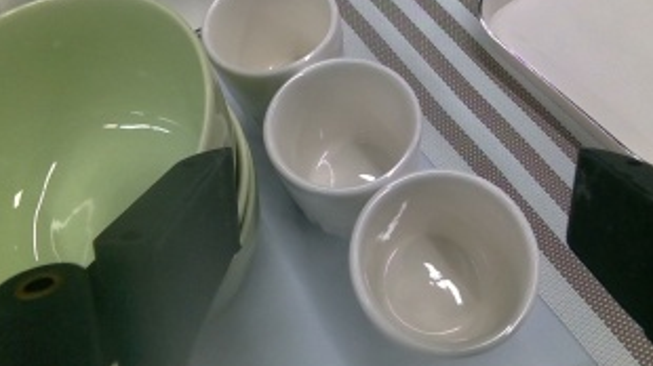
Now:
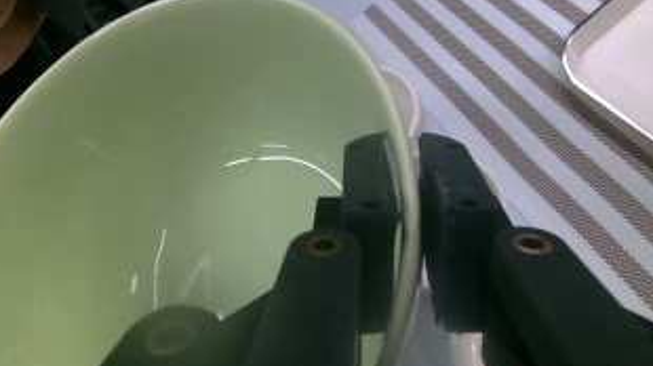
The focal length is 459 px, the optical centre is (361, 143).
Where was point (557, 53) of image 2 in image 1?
[470, 10]
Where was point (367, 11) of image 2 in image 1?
out of view
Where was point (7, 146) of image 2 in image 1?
out of view
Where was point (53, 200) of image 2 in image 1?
out of view
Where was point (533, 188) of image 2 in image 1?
[439, 131]
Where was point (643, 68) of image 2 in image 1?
[546, 32]
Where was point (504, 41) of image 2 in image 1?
out of view
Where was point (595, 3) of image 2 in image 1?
out of view
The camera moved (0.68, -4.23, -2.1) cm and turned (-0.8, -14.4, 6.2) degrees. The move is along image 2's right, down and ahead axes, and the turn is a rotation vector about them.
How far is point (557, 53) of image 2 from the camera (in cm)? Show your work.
In image 1: (470, 10)
Lens distortion: small
With the camera's turn undone = (470, 10) rotated by (0.8, 14.4, -6.2) degrees = (585, -29)
Shift in y = -29 - 53 = -82 px
Pixels from centre = -29 - 143 = -172 px
Depth = (focal length * move down - pixels from centre * move ahead) / shift = (459 * (-4.23) - (-172) * (-2.1)) / (-82) = (-1941.57 - 361.2) / (-82) = -2302.77 / (-82) = 28.1 cm
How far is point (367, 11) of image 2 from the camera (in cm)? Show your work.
In image 1: out of view, so can't triangulate
Depth by eye: about 34.9 cm
